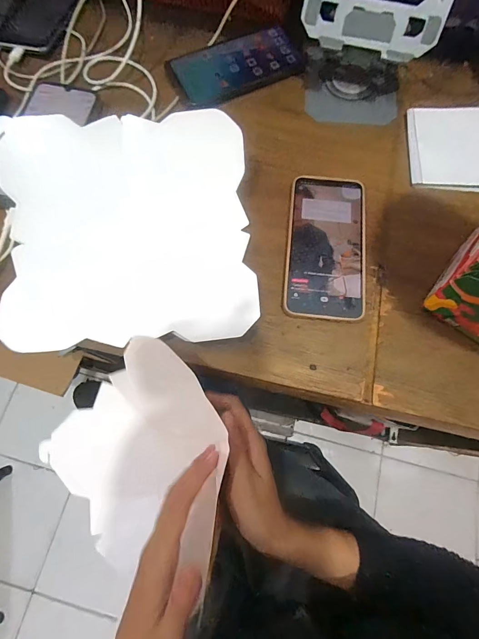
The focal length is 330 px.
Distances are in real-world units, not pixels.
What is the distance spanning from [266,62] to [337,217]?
236 mm

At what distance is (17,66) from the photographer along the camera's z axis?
0.403 m

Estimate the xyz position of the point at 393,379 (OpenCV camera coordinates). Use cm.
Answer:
(14.9, 5.8, 31.5)

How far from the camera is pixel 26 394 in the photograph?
1012 millimetres

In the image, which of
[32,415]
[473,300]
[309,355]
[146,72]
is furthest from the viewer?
[32,415]

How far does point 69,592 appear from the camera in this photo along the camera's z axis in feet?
3.094

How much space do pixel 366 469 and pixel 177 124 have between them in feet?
3.332

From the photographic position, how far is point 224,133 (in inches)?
13.35

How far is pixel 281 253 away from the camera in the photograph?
343 millimetres

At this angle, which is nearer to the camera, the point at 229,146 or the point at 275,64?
the point at 229,146

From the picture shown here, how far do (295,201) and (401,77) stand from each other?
237mm

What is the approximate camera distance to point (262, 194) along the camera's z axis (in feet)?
1.194

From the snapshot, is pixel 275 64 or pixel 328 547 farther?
pixel 275 64

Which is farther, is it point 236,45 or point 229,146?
point 236,45

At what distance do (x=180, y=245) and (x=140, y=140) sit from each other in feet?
0.381

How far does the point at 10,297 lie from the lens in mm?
327

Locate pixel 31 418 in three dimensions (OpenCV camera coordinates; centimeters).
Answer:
(-64.3, 30.5, 100.9)

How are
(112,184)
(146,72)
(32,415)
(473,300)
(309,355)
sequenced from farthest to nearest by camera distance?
(32,415) → (146,72) → (112,184) → (309,355) → (473,300)

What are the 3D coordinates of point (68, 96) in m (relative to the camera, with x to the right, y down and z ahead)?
(-0.201, -0.262, 0.384)

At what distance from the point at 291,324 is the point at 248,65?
1.106 feet

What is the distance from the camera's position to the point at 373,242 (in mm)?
355

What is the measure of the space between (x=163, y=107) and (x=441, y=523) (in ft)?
3.876

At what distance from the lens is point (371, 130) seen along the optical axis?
0.396 metres
